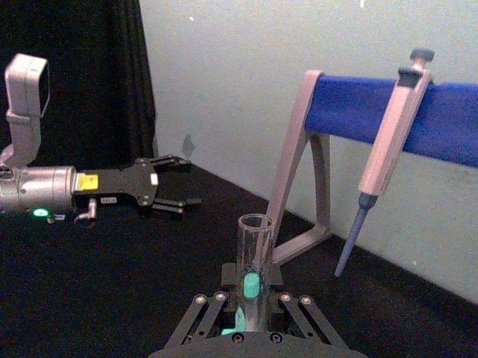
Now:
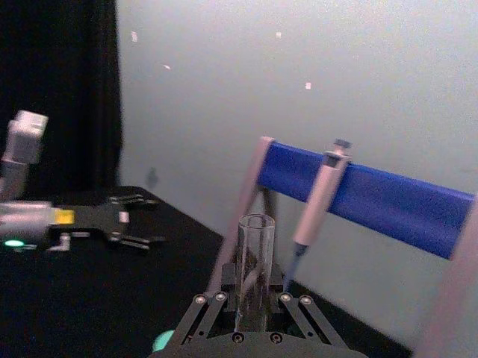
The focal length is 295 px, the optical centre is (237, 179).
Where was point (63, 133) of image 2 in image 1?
[95, 107]
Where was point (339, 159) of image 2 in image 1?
[420, 75]
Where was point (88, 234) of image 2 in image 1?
[115, 199]
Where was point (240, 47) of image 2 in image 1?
out of view
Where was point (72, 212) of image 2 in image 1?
[96, 176]
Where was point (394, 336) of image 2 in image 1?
out of view
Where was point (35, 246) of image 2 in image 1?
[64, 216]
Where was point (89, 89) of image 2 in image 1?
[116, 58]
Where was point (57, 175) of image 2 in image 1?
[96, 151]
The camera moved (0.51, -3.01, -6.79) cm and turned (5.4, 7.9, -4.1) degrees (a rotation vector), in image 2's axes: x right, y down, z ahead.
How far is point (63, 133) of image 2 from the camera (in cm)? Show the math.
In image 1: (95, 107)
Lens distortion: small
With the camera's turn undone = (95, 107) rotated by (-5.4, -7.9, 4.1) degrees = (50, 119)
Shift in y = 119 - 133 = -14 px
Pixels from centre = 119 - 179 = -60 px
Depth = (focal length × move down - pixels from centre × move ahead) / shift = (295 × (-3.01) - (-60) × (-6.79)) / (-14) = (-887.95 - 407.4) / (-14) = -1295.35 / (-14) = 92.5 cm
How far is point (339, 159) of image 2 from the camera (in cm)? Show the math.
In image 1: (420, 75)
Lens distortion: small
With the camera's turn undone = (420, 75) rotated by (-5.4, -7.9, 4.1) degrees = (369, 122)
Shift in y = 122 - 159 = -37 px
Pixels from centre = 122 - 179 = -57 px
Depth = (focal length × move down - pixels from centre × move ahead) / shift = (295 × (-3.01) - (-57) × (-6.79)) / (-37) = (-887.95 - 387.03) / (-37) = -1274.98 / (-37) = 34.5 cm
